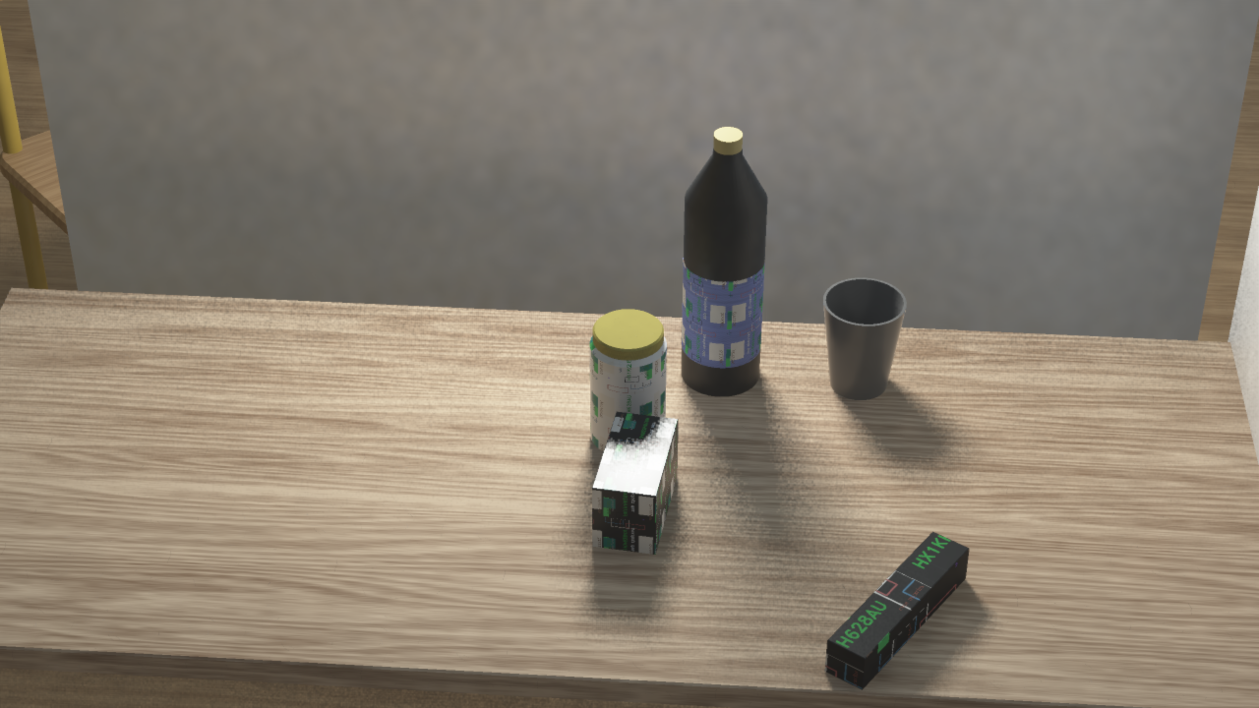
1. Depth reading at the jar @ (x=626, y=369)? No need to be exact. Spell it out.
two hundred thirty-seven centimetres
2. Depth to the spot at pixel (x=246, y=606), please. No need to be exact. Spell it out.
two hundred twenty-six centimetres
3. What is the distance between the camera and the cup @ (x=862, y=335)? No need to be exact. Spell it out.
two hundred forty-six centimetres
